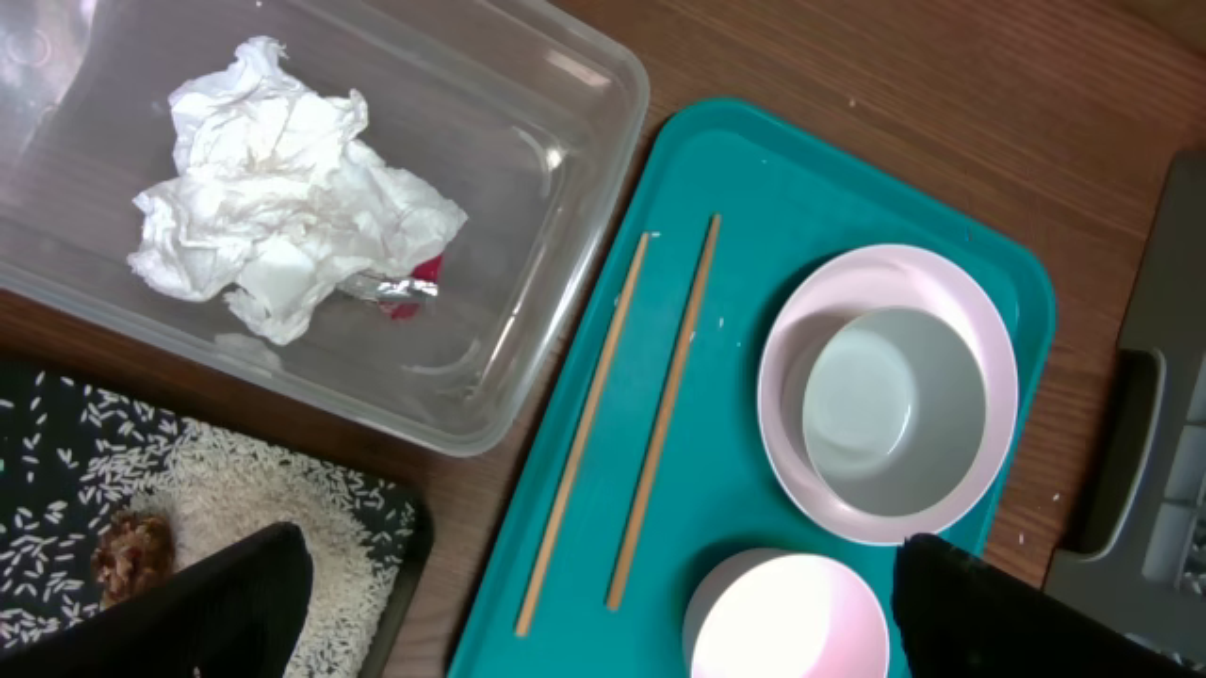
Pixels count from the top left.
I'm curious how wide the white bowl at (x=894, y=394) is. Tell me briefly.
roughly 10.9 cm
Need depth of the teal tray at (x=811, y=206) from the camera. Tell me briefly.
It's about 38.9 cm away.
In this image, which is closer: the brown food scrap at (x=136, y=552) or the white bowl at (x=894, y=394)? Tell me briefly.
The nearer one is the brown food scrap.
